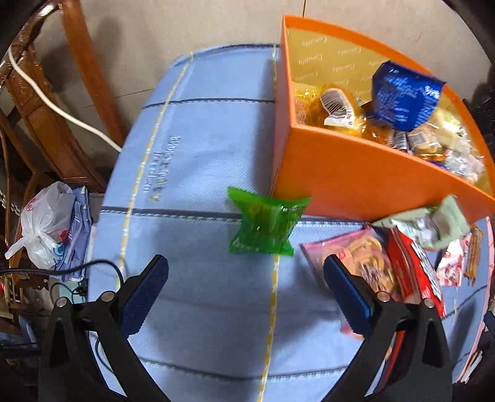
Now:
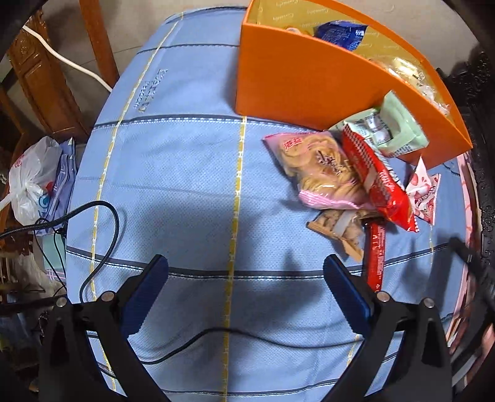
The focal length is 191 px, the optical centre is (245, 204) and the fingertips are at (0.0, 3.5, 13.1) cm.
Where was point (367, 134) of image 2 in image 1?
[414, 233]
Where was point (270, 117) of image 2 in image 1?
[309, 211]
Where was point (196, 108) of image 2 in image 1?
[221, 200]
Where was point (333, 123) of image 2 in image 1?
[378, 218]
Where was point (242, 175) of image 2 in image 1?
[278, 289]
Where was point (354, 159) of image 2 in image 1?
[398, 270]
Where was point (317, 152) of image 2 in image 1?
[362, 266]
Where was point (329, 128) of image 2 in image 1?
[373, 223]
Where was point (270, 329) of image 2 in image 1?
out of view
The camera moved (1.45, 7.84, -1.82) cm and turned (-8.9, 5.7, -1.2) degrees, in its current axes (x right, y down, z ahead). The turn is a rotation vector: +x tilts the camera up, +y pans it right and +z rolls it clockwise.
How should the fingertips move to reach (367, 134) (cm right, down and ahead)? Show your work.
In image 1: (414, 233)
Lens distortion: too large to triangulate
Estimated depth ≈ 15.1 cm
Right of the camera ≈ 12.1 cm
Down from the camera ≈ -6.9 cm
From the fingertips = (right, down, depth) - fingertips = (12.1, -6.9, 15.1) - (0.0, 3.5, 13.1) = (12.1, -10.4, 2.0) cm
Would the fingertips close on that exact spot? no
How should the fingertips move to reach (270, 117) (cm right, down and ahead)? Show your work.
In image 1: (309, 211)
Lens distortion: too large to triangulate
Estimated depth ≈ 19.1 cm
Right of the camera ≈ 2.8 cm
Down from the camera ≈ -9.5 cm
From the fingertips = (right, down, depth) - fingertips = (2.8, -9.5, 19.1) - (0.0, 3.5, 13.1) = (2.8, -13.0, 6.0) cm
Would the fingertips close on that exact spot? no
